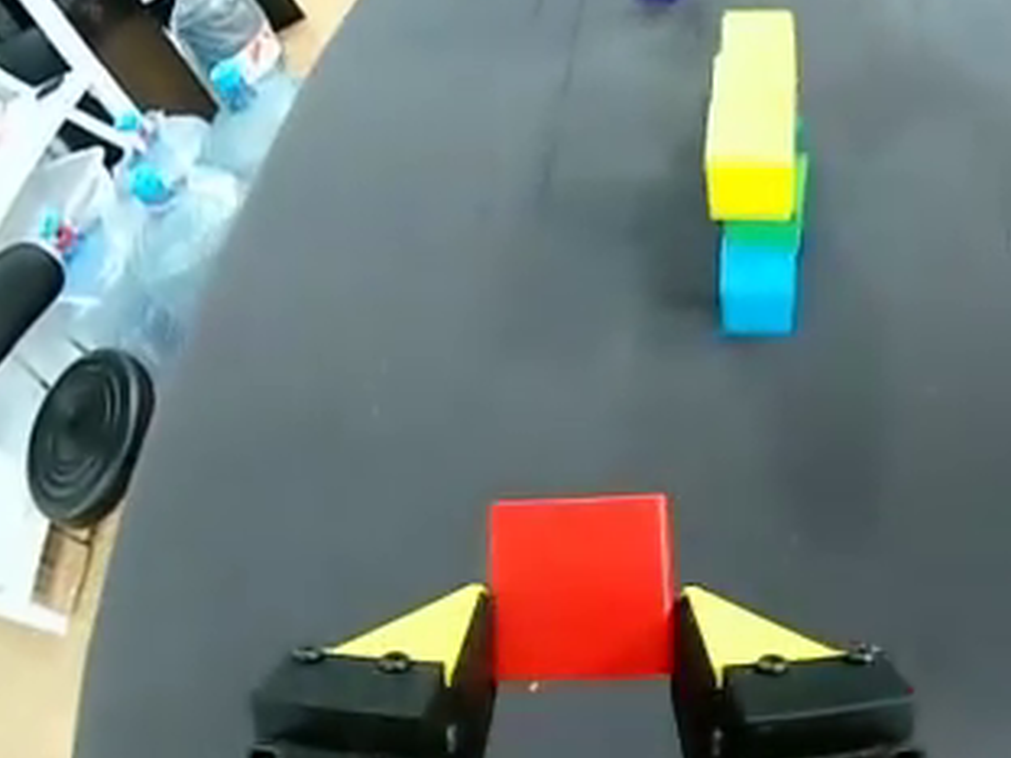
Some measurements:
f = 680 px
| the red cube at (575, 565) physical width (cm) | 3.0 |
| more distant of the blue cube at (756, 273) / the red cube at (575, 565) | blue cube |
